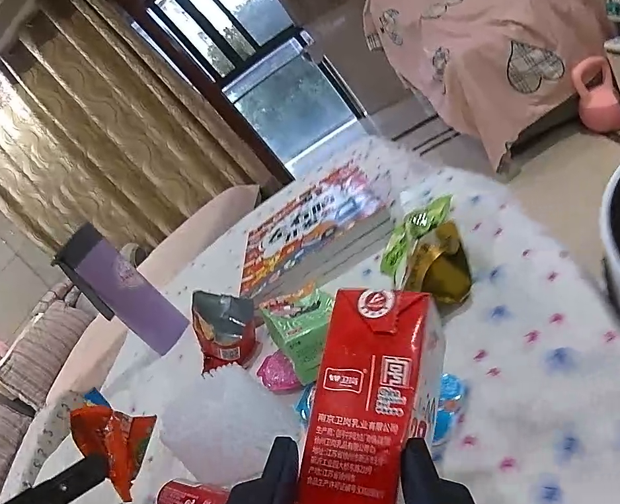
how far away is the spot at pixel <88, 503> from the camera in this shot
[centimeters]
34.4 centimeters
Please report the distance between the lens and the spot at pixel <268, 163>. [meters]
2.417 meters
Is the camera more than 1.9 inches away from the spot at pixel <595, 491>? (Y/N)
Y
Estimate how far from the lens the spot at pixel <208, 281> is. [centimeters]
60.5 centimeters
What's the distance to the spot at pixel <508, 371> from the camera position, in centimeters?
17.0 centimeters
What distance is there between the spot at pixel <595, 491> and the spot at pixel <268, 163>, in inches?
95.5 inches
